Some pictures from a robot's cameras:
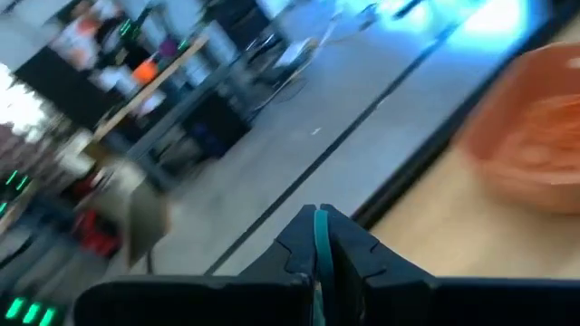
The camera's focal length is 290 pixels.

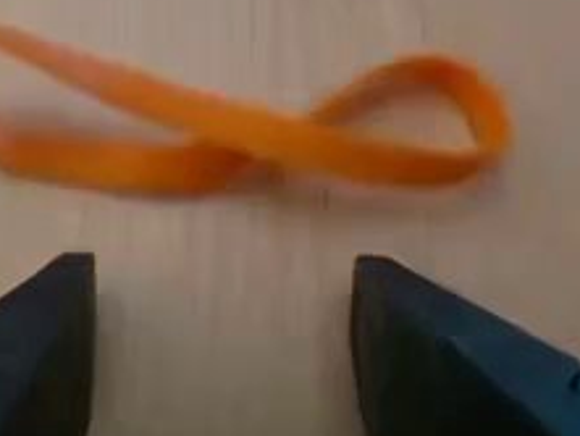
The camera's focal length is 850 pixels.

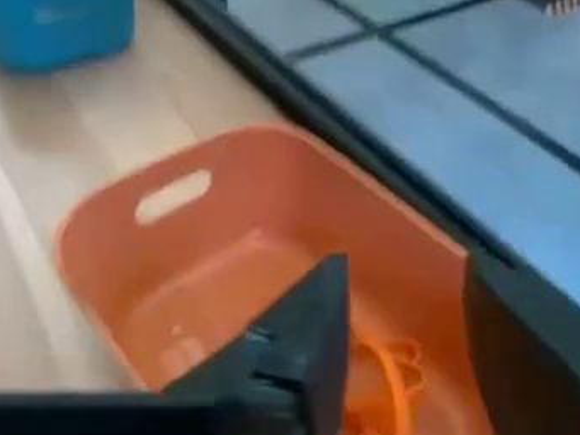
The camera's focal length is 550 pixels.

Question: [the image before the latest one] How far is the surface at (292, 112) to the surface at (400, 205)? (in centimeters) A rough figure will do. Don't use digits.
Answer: two centimetres

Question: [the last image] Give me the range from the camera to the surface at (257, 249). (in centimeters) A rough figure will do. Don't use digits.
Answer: twenty-five centimetres

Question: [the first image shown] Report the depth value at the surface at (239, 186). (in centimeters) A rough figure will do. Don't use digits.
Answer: two hundred five centimetres

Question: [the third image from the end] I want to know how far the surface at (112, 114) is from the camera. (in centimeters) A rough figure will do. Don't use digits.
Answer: two hundred seventeen centimetres

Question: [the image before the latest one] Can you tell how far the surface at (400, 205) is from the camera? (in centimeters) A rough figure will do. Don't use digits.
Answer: twelve centimetres

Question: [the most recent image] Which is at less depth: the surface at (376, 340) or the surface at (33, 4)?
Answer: the surface at (376, 340)

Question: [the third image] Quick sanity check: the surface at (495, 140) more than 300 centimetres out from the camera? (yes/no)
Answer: no

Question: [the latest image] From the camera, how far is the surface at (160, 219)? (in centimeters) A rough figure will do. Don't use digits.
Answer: twenty-two centimetres

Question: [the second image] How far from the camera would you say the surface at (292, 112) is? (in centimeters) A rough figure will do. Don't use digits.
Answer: twelve centimetres

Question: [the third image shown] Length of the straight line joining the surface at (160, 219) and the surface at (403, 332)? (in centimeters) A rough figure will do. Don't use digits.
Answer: eleven centimetres

